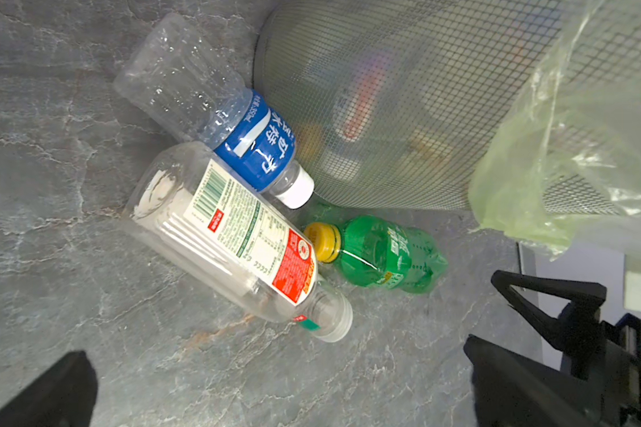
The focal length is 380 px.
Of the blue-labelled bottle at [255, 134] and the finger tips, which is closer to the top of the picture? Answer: the blue-labelled bottle at [255, 134]
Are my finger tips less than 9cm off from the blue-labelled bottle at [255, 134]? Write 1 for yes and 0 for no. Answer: 0
